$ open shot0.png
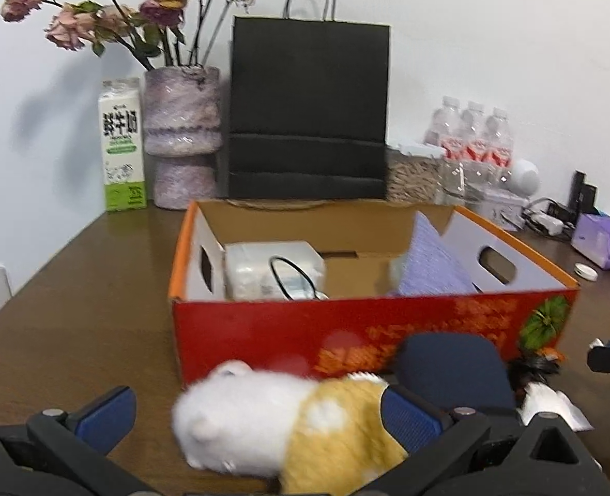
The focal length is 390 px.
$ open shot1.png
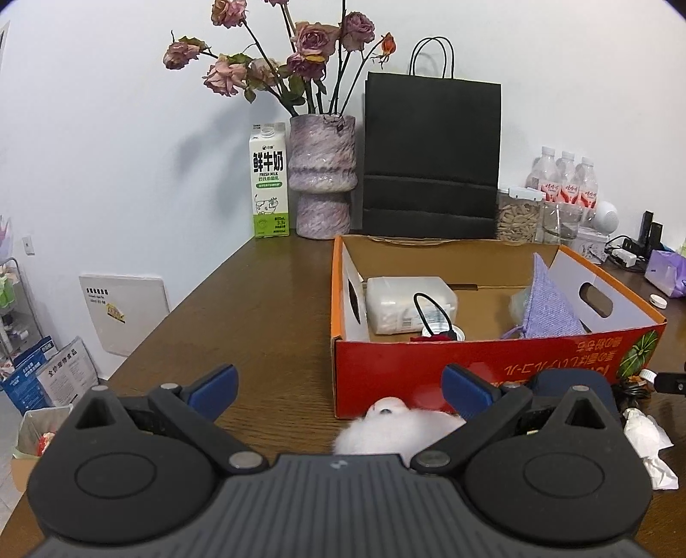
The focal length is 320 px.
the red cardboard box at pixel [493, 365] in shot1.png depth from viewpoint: 19.4 cm
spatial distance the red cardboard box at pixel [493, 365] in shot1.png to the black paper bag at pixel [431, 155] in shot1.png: 45.5 cm
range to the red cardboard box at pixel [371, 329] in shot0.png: 23.8 cm
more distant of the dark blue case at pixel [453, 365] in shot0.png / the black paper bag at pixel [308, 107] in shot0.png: the black paper bag
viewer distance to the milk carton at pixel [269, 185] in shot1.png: 60.3 cm
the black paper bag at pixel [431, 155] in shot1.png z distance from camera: 53.6 cm
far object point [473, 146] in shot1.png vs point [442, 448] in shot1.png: point [473, 146] in shot1.png
